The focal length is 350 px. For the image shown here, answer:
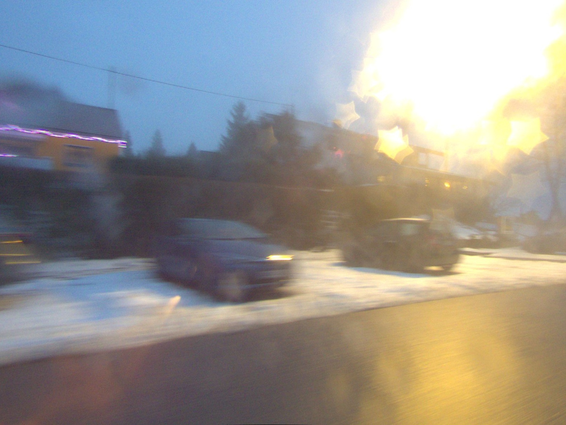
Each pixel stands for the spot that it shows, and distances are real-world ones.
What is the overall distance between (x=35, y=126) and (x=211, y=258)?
814 inches

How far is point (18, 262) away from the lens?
17.2 ft

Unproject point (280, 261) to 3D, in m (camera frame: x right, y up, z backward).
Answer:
(-0.05, -0.82, -6.14)

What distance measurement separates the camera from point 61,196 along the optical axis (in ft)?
28.7

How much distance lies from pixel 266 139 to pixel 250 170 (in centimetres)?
555

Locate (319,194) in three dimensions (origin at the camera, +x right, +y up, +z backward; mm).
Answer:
(1380, 658, -13323)

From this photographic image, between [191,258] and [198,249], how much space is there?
11.5 inches

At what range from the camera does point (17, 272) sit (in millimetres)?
5213

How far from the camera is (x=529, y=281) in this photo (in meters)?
8.23

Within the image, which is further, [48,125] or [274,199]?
[48,125]

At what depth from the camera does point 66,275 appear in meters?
7.81

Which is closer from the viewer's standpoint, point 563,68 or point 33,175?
point 563,68

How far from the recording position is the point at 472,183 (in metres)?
36.2

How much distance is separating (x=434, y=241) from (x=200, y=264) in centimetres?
622

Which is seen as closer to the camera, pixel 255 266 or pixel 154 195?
pixel 255 266

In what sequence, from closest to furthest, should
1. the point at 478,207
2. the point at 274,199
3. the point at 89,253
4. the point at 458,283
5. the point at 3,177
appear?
1. the point at 458,283
2. the point at 3,177
3. the point at 89,253
4. the point at 274,199
5. the point at 478,207

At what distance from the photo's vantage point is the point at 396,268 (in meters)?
9.48

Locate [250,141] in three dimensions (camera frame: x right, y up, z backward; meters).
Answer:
(-1.78, 3.74, -19.11)

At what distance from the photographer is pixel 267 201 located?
12.5 m

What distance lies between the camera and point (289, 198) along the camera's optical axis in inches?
501

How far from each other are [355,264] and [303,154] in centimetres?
885

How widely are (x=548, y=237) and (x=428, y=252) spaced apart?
43.5ft

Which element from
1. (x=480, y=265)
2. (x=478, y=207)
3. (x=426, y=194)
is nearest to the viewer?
(x=480, y=265)
